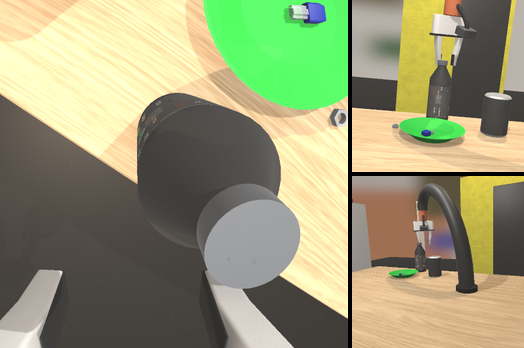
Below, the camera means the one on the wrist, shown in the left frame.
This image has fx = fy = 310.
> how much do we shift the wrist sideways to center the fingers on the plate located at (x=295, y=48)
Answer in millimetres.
right by 139 millimetres
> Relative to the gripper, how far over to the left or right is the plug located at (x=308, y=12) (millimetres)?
right by 145 millimetres
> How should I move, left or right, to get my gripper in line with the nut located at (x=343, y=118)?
right
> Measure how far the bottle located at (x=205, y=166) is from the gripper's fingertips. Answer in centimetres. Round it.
~5 centimetres
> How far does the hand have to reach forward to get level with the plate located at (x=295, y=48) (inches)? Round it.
~6 inches
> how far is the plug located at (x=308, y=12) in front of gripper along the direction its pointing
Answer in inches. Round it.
~6 inches
